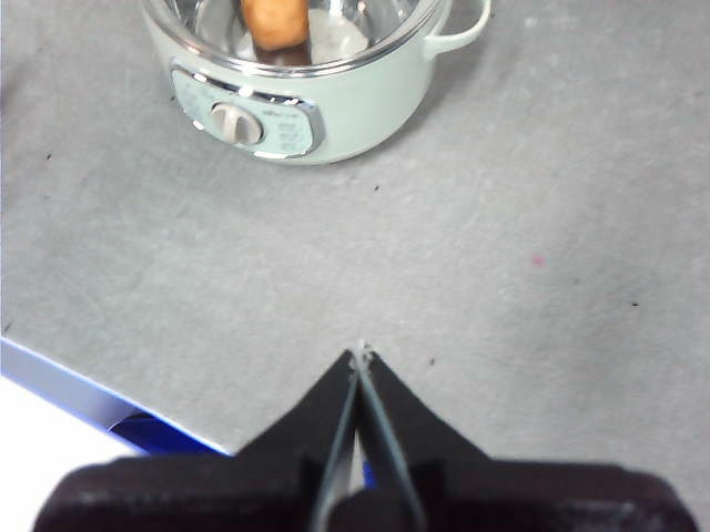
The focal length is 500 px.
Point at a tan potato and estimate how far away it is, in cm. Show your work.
Position in the image: (277, 22)
Endpoints: (246, 25), (307, 25)
Span in the image = 307 - 246 = 61 px
Actual span ≈ 4.9 cm
Distance from the camera = focal length * actual span / span in the image = 500 * 4.9 / 61 = 40.2 cm
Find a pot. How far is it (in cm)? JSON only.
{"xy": [322, 100], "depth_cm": 35.8}
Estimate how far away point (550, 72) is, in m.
0.512
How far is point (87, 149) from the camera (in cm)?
46.3
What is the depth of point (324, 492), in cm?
7.8
